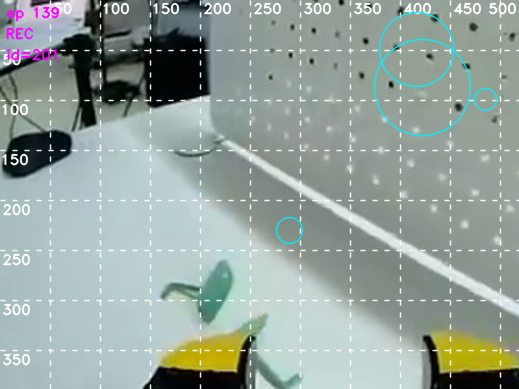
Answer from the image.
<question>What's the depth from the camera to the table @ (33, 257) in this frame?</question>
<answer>27.2 cm from the camera.</answer>
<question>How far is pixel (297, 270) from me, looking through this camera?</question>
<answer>Somewhere near 26.7 cm.</answer>
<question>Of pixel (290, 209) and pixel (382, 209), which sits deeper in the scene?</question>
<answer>Pixel (290, 209) is further.</answer>
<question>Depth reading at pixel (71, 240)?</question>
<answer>It's about 29.3 cm away.</answer>
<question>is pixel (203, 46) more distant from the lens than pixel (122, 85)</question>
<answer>nope</answer>
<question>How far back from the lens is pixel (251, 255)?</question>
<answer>I'd say 28.2 cm.</answer>
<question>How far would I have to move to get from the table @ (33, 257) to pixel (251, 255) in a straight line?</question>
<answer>They're about 18.7 cm apart.</answer>
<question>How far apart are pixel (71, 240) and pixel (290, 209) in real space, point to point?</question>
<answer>About 19.9 cm, straight-line.</answer>
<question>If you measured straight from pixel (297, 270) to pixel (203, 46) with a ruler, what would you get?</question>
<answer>238.1 cm or so.</answer>
